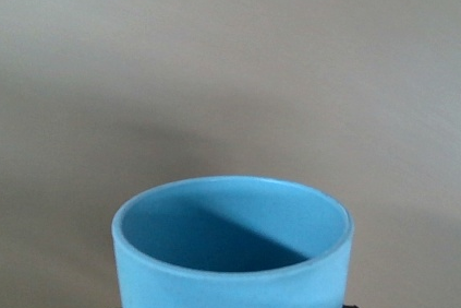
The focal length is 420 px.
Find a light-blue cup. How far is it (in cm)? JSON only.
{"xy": [232, 262], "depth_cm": 17.6}
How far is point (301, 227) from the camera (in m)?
0.17
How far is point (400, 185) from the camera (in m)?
0.31
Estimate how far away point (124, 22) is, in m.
0.32
